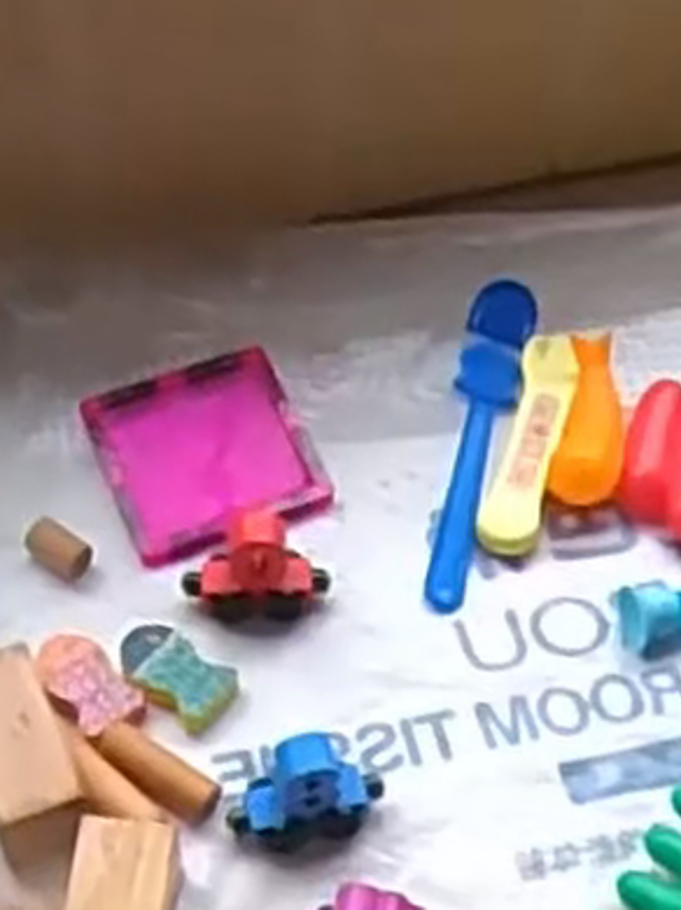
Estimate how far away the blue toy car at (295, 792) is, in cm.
53.4
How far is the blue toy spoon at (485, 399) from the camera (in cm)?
63.4
